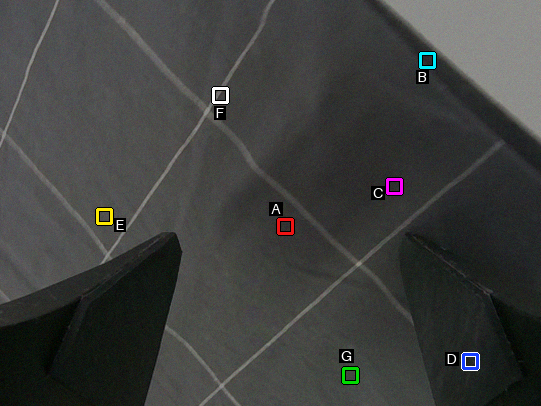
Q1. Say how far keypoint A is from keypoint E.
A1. about 9.8 cm

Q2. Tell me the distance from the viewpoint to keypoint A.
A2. about 16.5 cm

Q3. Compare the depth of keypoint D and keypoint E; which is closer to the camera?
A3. keypoint D

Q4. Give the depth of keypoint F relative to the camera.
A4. about 16.1 cm

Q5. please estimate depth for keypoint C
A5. about 14.1 cm

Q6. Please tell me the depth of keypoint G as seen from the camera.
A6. about 17.1 cm

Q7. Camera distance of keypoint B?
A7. about 12.6 cm

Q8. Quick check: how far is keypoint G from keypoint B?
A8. about 12.8 cm

